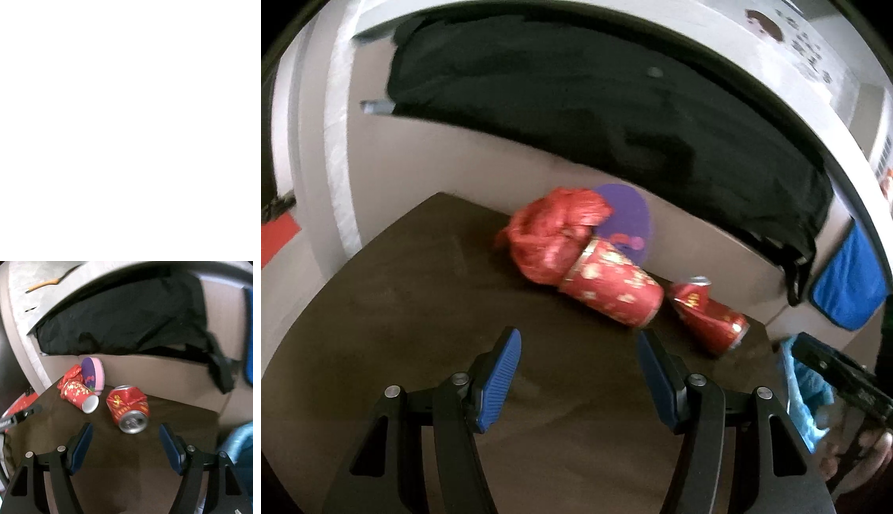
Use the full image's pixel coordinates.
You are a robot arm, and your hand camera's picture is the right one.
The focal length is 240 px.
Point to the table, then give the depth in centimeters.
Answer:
(419, 316), 16.6 centimeters

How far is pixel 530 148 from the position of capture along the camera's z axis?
26.4cm

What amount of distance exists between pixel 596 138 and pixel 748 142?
17.0cm

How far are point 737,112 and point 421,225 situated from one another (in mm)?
377

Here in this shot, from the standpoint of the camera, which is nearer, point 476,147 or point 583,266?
point 583,266

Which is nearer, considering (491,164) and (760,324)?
(491,164)

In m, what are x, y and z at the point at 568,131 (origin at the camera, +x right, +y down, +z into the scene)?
(-0.011, -0.140, 0.227)

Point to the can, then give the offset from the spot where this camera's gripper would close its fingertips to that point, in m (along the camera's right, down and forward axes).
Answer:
(711, 316), offset (0.146, 0.019, 0.104)

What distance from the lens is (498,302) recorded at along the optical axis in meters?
0.21

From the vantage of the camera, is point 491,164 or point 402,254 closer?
point 402,254

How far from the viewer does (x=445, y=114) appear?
9.45 inches

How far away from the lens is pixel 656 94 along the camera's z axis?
0.18 m

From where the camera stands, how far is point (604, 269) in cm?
20.0

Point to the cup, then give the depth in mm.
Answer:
(612, 288), 202 mm

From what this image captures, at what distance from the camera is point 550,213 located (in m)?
0.21

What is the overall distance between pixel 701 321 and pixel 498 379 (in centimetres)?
22.2

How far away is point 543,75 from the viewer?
0.19 m

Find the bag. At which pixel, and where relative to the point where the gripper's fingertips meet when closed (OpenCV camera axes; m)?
(553,241), offset (-0.021, -0.057, 0.077)

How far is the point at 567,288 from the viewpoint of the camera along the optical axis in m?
0.21

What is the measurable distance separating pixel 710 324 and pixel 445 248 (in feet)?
0.96

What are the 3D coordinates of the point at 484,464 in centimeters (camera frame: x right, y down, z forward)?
(-5.9, 12.4, 10.7)
